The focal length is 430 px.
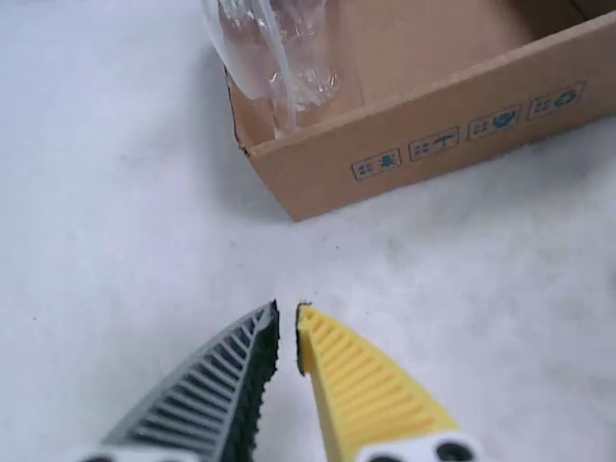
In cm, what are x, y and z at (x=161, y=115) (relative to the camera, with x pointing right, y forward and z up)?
(-8.0, 23.4, 6.3)

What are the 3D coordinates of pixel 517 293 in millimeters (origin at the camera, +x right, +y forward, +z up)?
(74, 155, -22)

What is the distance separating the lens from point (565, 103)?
0.515ft

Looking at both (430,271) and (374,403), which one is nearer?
(374,403)

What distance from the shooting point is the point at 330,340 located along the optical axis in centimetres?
10.4

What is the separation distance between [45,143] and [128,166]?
0.06 m

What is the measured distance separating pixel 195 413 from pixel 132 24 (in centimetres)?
26.8

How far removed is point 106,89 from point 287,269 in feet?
0.54

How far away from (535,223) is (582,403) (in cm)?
6.3

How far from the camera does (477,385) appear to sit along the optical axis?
0.14 meters

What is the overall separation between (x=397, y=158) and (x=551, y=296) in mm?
72

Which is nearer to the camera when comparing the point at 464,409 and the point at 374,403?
the point at 374,403

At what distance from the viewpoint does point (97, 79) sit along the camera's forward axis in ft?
0.85

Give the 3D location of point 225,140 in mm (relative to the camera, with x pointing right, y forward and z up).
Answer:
(-42, 216, 46)

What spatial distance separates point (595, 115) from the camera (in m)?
0.17

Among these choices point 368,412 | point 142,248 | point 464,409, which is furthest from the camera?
point 142,248

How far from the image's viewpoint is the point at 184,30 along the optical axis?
25.9 cm

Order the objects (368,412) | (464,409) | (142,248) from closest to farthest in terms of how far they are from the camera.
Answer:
(368,412) → (464,409) → (142,248)

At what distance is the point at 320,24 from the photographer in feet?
0.76

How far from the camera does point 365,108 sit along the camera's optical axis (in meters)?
0.14

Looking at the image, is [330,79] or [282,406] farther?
[330,79]

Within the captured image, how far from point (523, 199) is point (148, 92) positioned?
199 mm

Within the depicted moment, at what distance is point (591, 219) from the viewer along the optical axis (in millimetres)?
160
